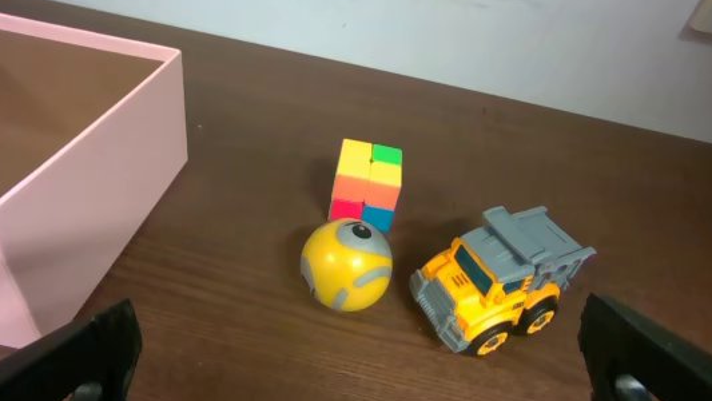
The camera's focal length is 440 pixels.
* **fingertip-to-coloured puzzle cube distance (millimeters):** 230
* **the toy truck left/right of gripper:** right
